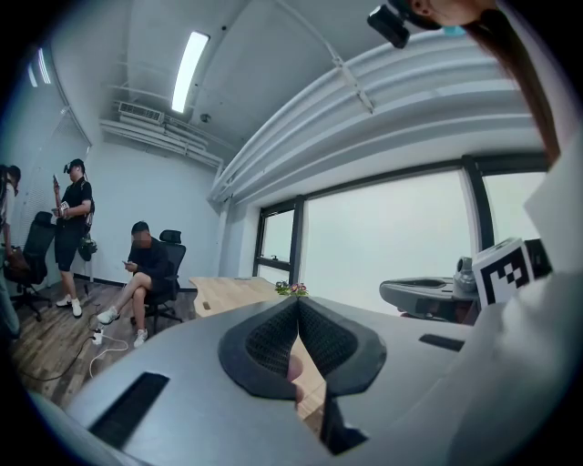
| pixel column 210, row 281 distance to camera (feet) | 3.5 |
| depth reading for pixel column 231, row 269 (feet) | 7.1 |
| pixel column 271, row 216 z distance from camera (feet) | 7.0 |
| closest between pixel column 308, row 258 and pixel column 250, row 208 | pixel column 308, row 258 |
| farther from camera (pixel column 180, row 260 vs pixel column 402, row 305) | pixel column 180, row 260 |
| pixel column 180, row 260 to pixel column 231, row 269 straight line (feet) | 2.8 |
